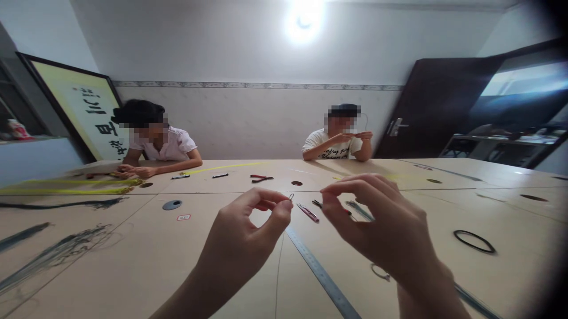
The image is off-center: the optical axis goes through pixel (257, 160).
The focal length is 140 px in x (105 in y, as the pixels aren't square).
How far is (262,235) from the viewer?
0.113 m

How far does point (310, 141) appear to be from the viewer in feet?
3.775

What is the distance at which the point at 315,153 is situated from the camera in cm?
100.7

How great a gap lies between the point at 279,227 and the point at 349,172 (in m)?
0.904

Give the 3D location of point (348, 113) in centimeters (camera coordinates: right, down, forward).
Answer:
(66.0, -45.2, 101.3)

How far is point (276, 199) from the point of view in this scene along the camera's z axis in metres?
0.144

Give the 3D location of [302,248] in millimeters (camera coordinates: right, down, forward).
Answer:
(110, 287, 343)

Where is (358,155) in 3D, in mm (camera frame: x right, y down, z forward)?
(734, -47, 1019)

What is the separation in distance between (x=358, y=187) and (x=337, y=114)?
1128 millimetres

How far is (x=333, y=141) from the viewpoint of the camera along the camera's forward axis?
2.821 ft

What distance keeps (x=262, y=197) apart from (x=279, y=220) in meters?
0.033

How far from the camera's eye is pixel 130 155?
942 millimetres

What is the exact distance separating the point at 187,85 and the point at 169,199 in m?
1.865

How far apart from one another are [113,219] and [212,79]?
1918mm

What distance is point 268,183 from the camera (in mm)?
691

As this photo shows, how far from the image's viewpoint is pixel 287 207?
13.2 cm

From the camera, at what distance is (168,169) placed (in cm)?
82.9

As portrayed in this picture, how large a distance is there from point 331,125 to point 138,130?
124.6 centimetres

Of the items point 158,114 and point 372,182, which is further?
point 158,114
